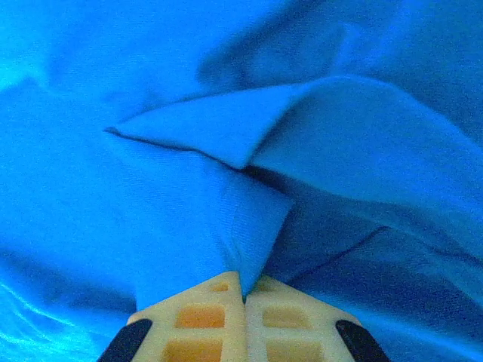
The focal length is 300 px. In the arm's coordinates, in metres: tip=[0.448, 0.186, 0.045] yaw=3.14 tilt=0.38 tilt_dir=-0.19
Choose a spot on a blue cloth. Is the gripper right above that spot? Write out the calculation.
Blue cloth: at (151, 188)
Going straight down, the gripper lands at: (259, 258)
Error right in the image ≈ -0.042 m
Error up in the image ≈ 0.022 m
Image right, in the arm's axes = (cos(yaw), sin(yaw)) = (cos(3.14), sin(3.14)) = (-1.000, 0.002)
Image up, in the arm's axes = (-sin(yaw), cos(yaw)) = (-0.002, -1.000)
Move = error right × image right + error up × image up = -0.042 × (-1.000, 0.002) + 0.022 × (-0.002, -1.000) = (0.042, -0.022) m
Goal = tip + move = (0.448, 0.186) + (0.042, -0.022) = (0.490, 0.164) m
Distance to move = √(0.042² + (-0.022)²) = 0.047 m
Lined up (within 0.02 m)? 0.047 ≥ 0.02, so no
